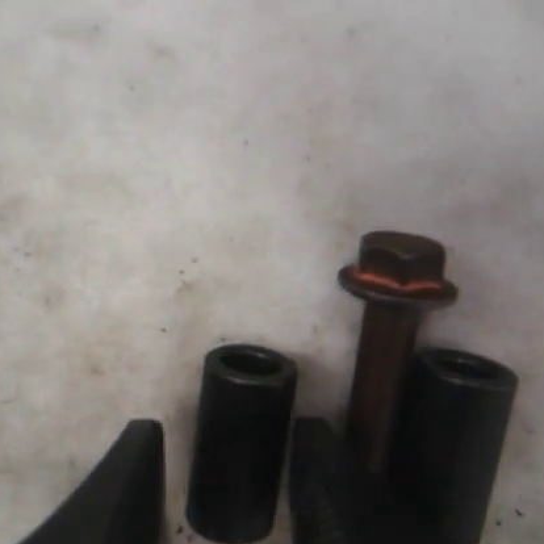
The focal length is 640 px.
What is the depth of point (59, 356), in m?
0.13
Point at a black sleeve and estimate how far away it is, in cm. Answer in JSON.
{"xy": [241, 396], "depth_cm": 11.3}
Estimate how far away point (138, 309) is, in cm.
12.8
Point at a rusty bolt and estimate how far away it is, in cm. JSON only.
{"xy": [388, 344], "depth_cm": 11.4}
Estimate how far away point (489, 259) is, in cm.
12.1
